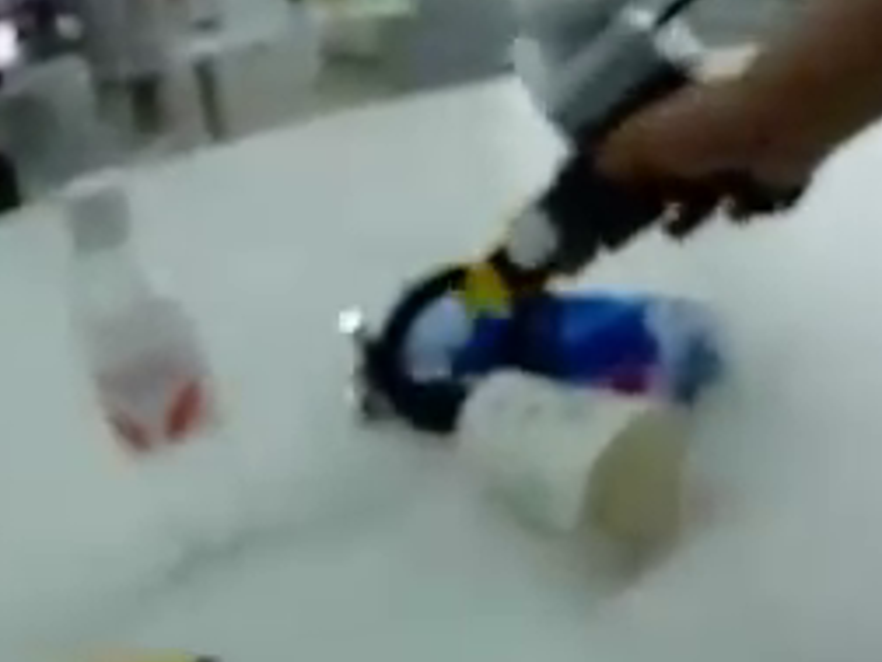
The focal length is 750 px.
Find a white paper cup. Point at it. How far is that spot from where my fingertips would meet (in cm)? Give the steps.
Where the fingertips would meet: at (536, 645), depth ≈ 12.4 cm
White paper cup: at (579, 460), depth ≈ 28.3 cm
Ahead = object depth − fingertip depth = 28.3 − 12.4 = 15.9 cm
Right of the fingertips ≈ 1.3 cm
Down from the fingertips ≈ -1.1 cm
Straight-line distance = √(ahead² + right² + down²) = √(15.9² + 1.3² + (-1.1)²) = 16.0 cm
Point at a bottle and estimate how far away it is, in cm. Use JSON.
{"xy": [145, 355], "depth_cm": 27.1}
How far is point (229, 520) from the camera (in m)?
0.340
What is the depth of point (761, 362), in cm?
43.7
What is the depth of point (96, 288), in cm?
25.8
